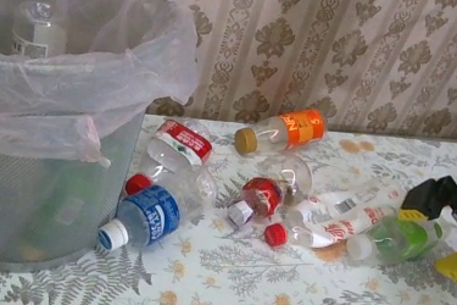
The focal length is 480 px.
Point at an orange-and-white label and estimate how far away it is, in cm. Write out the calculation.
Position in the image: (304, 123)
Opposite edges: (300, 111), (307, 141)
Span in the image = √((307 - 300)² + (141 - 111)²) = 31 px
Real span ≈ 5.0 cm
Depth = focal length × real span / span in the image = 480 × 5.0 / 31 = 77.4 cm
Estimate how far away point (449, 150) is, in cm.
95.7
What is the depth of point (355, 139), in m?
0.894
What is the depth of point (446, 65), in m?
0.892
